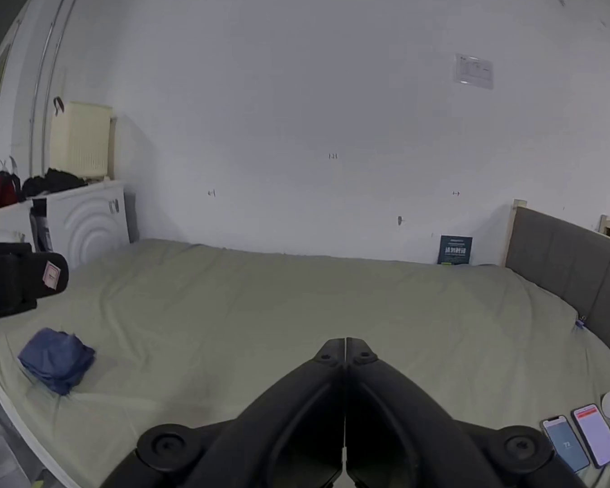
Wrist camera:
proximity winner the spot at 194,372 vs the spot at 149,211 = The spot at 194,372.
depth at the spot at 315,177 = 119 centimetres.
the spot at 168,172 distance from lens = 135 centimetres.
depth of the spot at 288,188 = 123 centimetres.
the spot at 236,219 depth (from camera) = 133 centimetres.
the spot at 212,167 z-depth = 128 centimetres.
